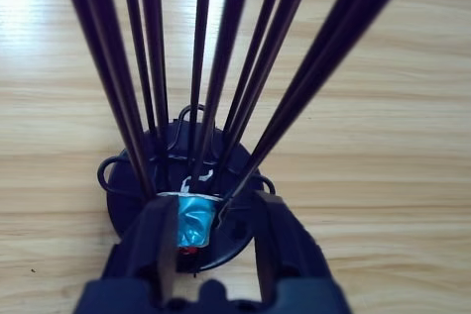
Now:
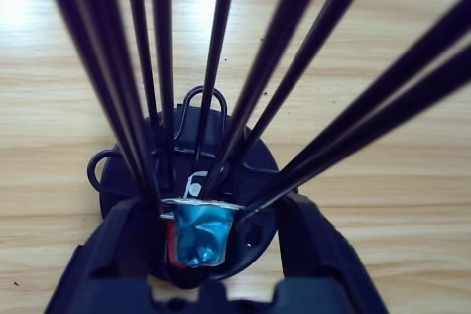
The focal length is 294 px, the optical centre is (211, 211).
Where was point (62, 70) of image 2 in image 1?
[74, 90]
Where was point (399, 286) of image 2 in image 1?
[367, 277]
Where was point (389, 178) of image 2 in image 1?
[357, 183]
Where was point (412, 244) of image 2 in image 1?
[377, 240]
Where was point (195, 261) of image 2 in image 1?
[185, 242]
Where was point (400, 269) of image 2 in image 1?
[367, 262]
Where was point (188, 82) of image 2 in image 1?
[182, 100]
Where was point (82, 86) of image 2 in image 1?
[91, 103]
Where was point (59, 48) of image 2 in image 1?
[71, 70]
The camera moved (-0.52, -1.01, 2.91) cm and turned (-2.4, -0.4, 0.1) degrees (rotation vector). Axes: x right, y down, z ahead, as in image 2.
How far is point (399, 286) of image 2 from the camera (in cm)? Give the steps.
Same point in image 1: (367, 277)
Lens distortion: small
With the camera's turn undone = (367, 277) rotated by (2.4, 0.4, -0.1) degrees = (368, 264)
Disparity in x = 368 - 399 = -31 px
Pixels from centre = 368 - 211 = 157 px
Depth = (focal length * move right - pixels from centre * move ahead) / disparity = (294 * (-0.52) - 157 * 2.91) / (-31) = (-152.88 - 456.87) / (-31) = -609.75 / (-31) = 19.7 cm
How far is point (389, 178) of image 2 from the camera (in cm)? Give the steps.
Same point in image 1: (357, 183)
Lens distortion: small
With the camera's turn undone = (357, 183) rotated by (2.4, 0.4, -0.1) degrees = (360, 170)
Disparity in x = 360 - 389 = -29 px
Pixels from centre = 360 - 211 = 149 px
Depth = (focal length * move right - pixels from centre * move ahead) / disparity = (294 * (-0.52) - 149 * 2.91) / (-29) = (-152.88 - 433.59) / (-29) = -586.47 / (-29) = 20.2 cm
